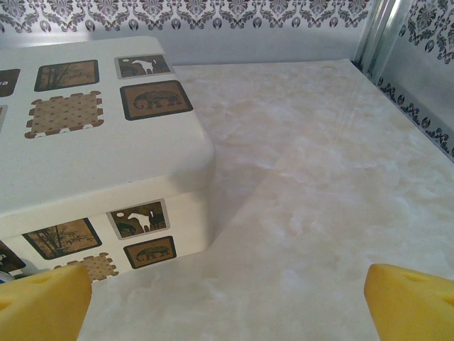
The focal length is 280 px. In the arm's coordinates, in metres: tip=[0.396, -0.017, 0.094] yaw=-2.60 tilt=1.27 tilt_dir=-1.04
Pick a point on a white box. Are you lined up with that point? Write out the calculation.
White box: pixel (106, 163)
Spot straight below the gripper: below the picture
Offset right in the picture ~ -0.057 m
Offset up in the picture ~ 0.055 m
Picture right, in the arm's axes = (cos(yaw), sin(yaw)) = (cos(-2.60), sin(-2.60)) = (-0.857, -0.516)
Picture up, in the arm's axes = (-sin(yaw), cos(yaw)) = (0.516, -0.857)
Move = offset right * picture right + offset up * picture up = -0.057 * (-0.857, -0.516) + 0.055 * (0.516, -0.857) = (0.077, -0.018) m
Goal = tip + move = (0.396, -0.017) + (0.077, -0.018) = (0.473, -0.035) m
Distance to move = sqrt(0.077**2 + (-0.018)**2) = 0.079 m
Lined up (within 0.02 m)? 0.079 >= 0.02, so no
